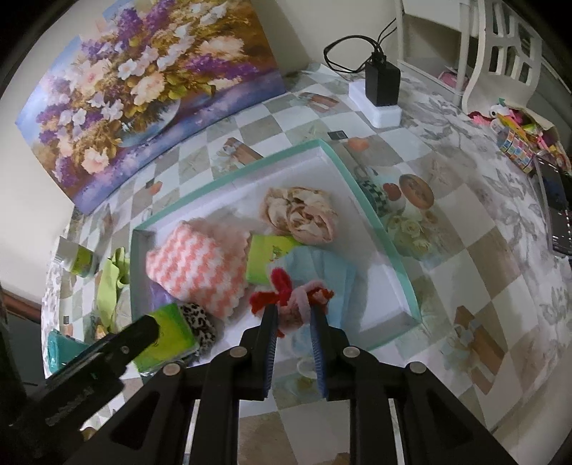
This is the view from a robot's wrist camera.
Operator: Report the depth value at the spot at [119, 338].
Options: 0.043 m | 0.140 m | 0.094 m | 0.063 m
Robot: 0.094 m
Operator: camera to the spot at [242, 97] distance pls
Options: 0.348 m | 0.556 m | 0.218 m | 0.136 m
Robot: 0.348 m
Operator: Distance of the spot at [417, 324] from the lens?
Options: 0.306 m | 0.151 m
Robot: 0.151 m
